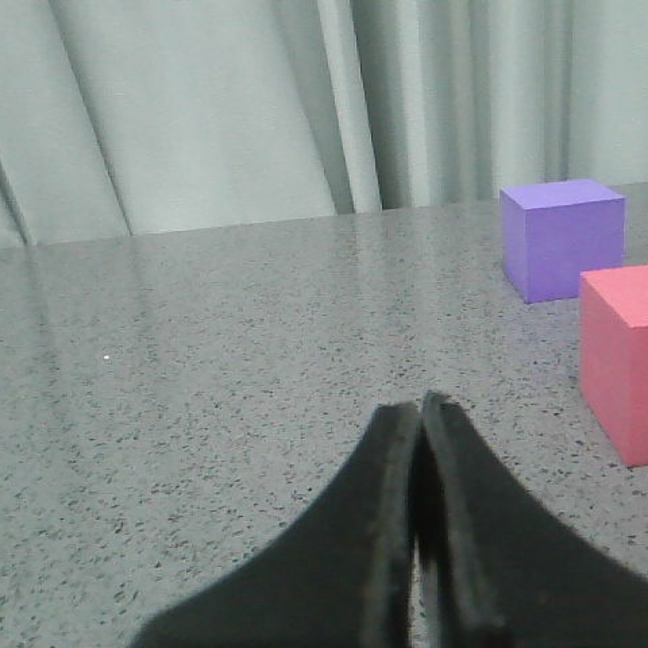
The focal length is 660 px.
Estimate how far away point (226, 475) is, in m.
0.267
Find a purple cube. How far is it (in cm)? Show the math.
Position in the image: (560, 226)
Opposite edges: (504, 243), (623, 237)
Size in pixels = √((623 - 504)² + (243 - 237)²) = 119 px
Physical size ≈ 7.5 cm
Distance from the camera = focal length × physical size / size in pixels = 660 × 7.5 / 119 = 41.6 cm
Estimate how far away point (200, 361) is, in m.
0.369
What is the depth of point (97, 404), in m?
0.333
